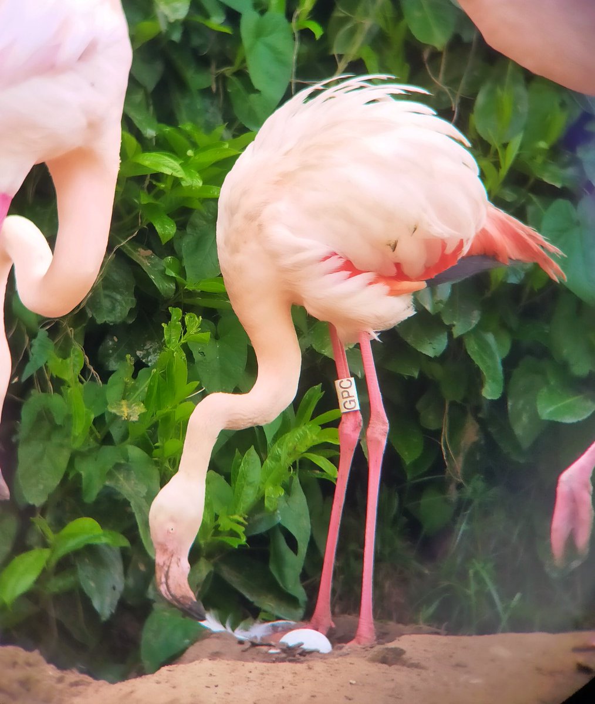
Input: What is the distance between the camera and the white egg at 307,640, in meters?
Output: About 1.665 m from the camera.
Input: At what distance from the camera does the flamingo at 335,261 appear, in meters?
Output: The camera is 1.722 m from the flamingo at 335,261.
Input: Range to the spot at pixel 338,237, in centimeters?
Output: I'd say 171.7 cm.
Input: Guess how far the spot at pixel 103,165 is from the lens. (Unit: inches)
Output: 64.1 in.
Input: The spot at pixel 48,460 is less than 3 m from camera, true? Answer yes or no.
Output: Yes
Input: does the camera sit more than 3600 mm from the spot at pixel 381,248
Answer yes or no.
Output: No
